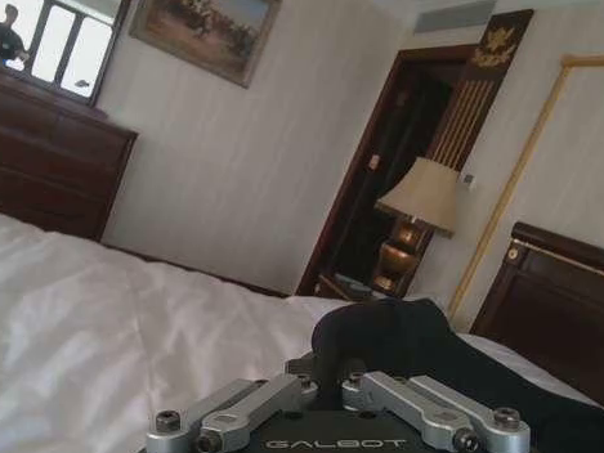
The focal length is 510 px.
Q: What's the depth of pixel <18, 183> in this frame, in centimeters? A rough figure will do. Leave out the unit.
A: 254
Q: What's the depth of pixel <550, 155> in this frame, in centimeters? A rough figure will do. Leave out the unit.
A: 230
Q: What's the depth of pixel <202, 229> in this frame, in centimeters? A rough figure will do. Leave out the unit.
A: 349
Q: What's the depth of pixel <457, 125> in this frame, in centimeters? A rough figure will do. Leave out the unit.
A: 287
